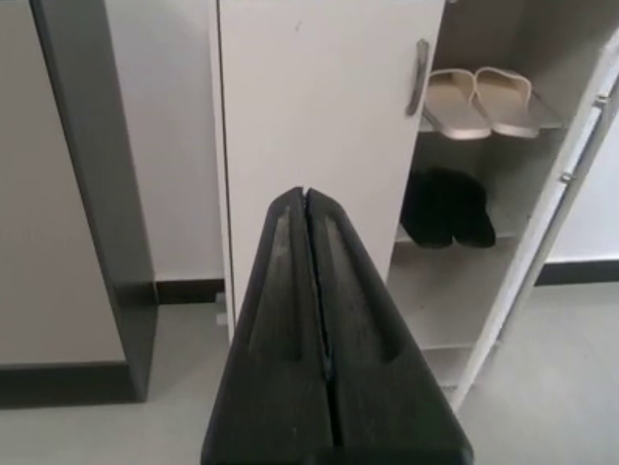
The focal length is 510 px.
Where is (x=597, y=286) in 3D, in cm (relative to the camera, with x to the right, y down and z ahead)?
(62.5, 11.8, 118.8)

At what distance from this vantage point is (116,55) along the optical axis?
0.752 m

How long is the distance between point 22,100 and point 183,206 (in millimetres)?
451

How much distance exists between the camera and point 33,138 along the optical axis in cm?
53.8

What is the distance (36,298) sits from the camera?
0.696 meters

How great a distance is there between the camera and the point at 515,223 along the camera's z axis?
32.54 inches

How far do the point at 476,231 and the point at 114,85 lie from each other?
0.586 m

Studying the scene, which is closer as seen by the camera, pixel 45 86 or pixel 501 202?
pixel 45 86

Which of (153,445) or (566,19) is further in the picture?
(153,445)

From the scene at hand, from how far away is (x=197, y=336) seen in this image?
100.9cm

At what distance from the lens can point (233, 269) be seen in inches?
27.86

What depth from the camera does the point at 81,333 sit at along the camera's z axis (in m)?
0.753

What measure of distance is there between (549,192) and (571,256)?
592mm

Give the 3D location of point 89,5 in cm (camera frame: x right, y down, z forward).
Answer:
(-27.4, -28.2, 61.5)

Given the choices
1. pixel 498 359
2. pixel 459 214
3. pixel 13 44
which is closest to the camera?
pixel 13 44

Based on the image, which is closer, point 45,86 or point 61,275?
point 45,86

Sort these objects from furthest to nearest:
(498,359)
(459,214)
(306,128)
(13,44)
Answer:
(498,359), (459,214), (306,128), (13,44)

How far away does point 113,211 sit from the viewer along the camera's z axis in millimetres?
716

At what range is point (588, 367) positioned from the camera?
1.048 meters

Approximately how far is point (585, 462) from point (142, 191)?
897mm

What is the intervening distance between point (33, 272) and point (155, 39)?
37.9 cm

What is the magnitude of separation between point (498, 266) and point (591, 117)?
0.330 metres

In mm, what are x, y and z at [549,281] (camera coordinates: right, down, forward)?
(529, 109, 1200)
